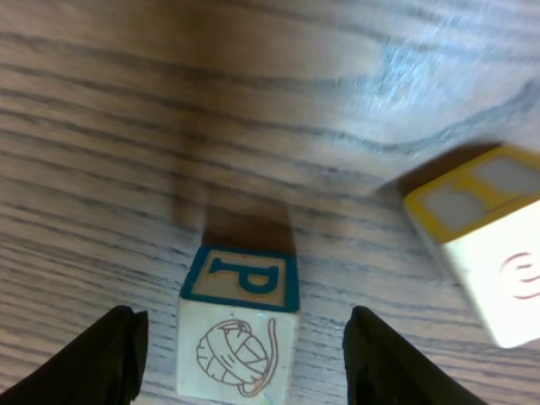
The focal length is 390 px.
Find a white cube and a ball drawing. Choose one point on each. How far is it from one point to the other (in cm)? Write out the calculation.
White cube: pixel (239, 291), depth ≈ 9.5 cm
Ball drawing: pixel (237, 362), depth ≈ 9.4 cm
Gap across the image ≈ 1.7 cm
Depth gap = 9.5 - 9.4 = 0.1 cm
Straight-line distance = sqrt(gap across the image^2 + depth gap^2) = sqrt(1.7^2 + 0.1^2) = 1.7 cm
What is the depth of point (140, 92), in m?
0.106
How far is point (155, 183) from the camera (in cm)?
11.4
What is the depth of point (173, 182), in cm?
11.4
